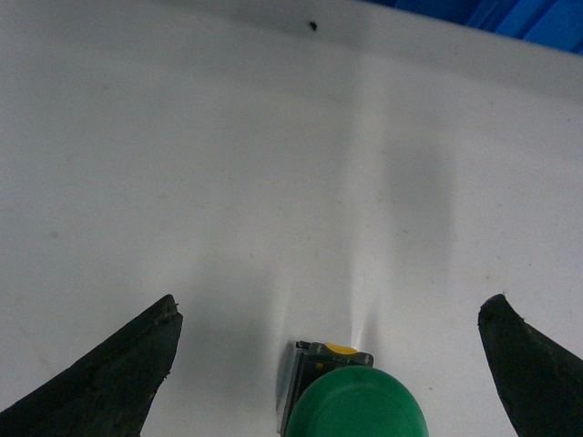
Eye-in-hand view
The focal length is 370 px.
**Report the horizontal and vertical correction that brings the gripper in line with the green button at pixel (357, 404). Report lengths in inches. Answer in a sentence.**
The horizontal and vertical correction to target the green button at pixel (357, 404) is 0.2 inches right and 0.4 inches down.

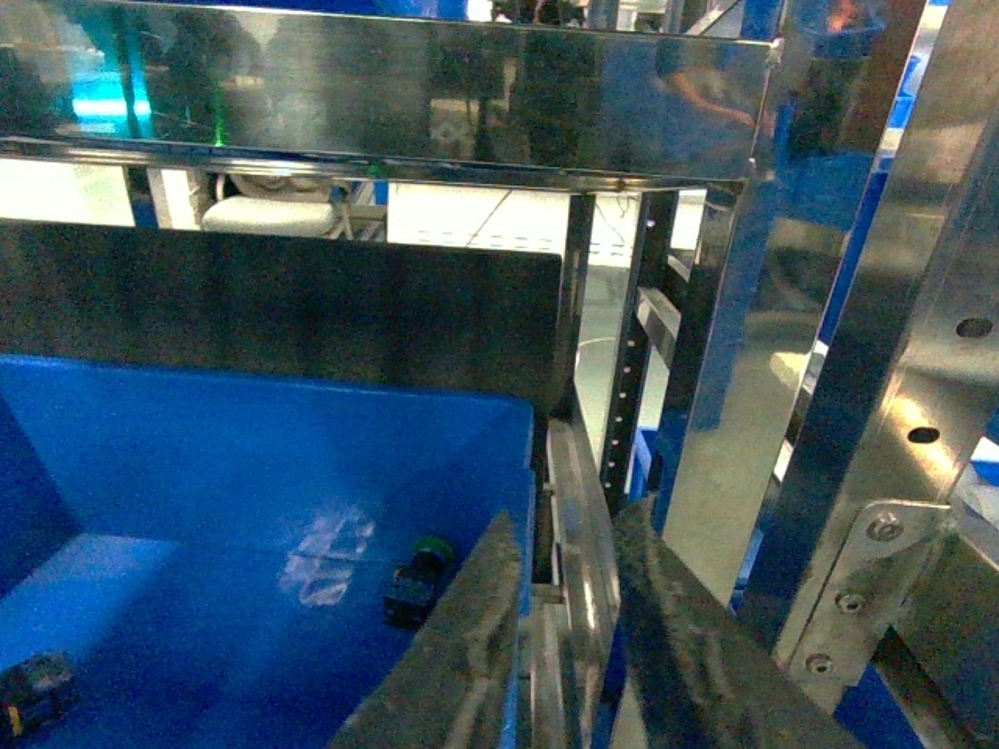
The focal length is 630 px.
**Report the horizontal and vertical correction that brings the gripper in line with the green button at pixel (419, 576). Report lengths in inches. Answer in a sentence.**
The horizontal and vertical correction to target the green button at pixel (419, 576) is 3.5 inches left and 12.5 inches down.

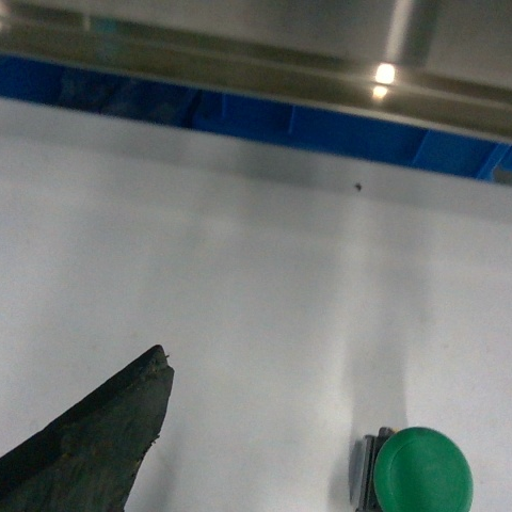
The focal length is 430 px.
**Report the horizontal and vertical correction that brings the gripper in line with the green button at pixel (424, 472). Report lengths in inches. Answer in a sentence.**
The horizontal and vertical correction to target the green button at pixel (424, 472) is 1.3 inches right and 3.1 inches down.

